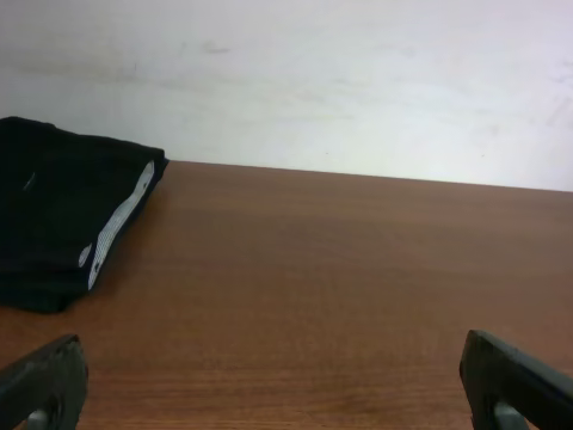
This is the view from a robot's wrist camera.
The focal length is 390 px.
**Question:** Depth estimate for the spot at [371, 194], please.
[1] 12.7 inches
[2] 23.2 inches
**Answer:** [2] 23.2 inches

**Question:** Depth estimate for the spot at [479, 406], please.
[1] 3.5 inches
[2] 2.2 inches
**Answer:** [1] 3.5 inches

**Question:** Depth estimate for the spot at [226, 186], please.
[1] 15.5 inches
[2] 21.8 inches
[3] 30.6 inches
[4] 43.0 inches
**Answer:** [2] 21.8 inches

